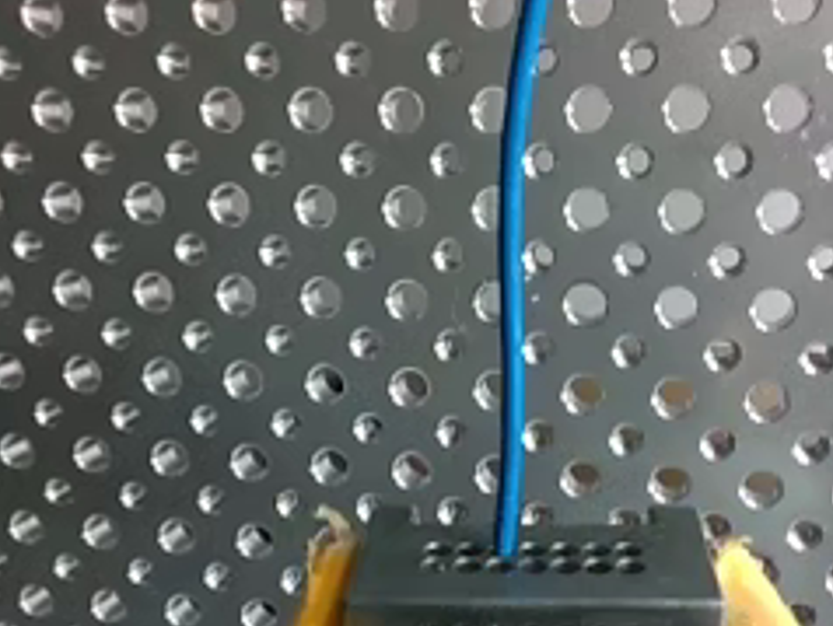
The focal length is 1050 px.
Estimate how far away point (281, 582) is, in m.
0.261
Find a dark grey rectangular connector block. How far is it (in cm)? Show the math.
Position in the image: (586, 613)
Endpoints: (348, 598), (719, 598)
Size in pixels = 719 − 348 = 371 px
Actual size ≈ 4.0 cm
Depth = focal length × actual size / size in pixels = 1050 × 4.0 / 371 = 11.3 cm
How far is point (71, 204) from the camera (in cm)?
24.2
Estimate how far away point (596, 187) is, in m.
0.223
